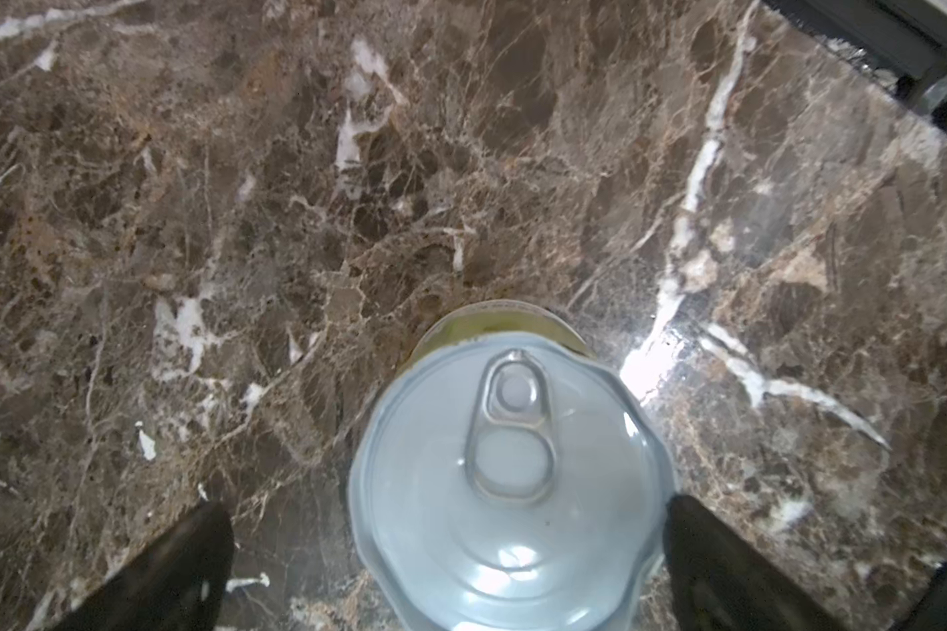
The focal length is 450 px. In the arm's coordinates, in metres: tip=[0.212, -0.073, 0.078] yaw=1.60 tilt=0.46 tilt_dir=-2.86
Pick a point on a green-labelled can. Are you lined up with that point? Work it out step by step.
Green-labelled can: at (506, 494)
Spot straight below the gripper: (447, 495)
Gap right in the image: about 0.014 m
Gap up in the image: about 0.001 m
Image right, in the arm's axes = (cos(yaw), sin(yaw)) = (cos(1.60), sin(1.60)) = (-0.029, 1.000)
Image up, in the arm's axes = (-sin(yaw), cos(yaw)) = (-1.000, -0.029)
Move = gap right * image right + gap up * image up = 0.014 * (-0.029, 1.000) + 0.001 * (-1.000, -0.029) = (-0.001, 0.014) m
Target = tip + move = (0.212, -0.073) + (-0.001, 0.014) = (0.211, -0.059) m
Length of the move = sqrt((-0.001)^2 + 0.014^2) = 0.014 m
Lined up (within 0.02 m)? 0.014 < 0.02, so yes
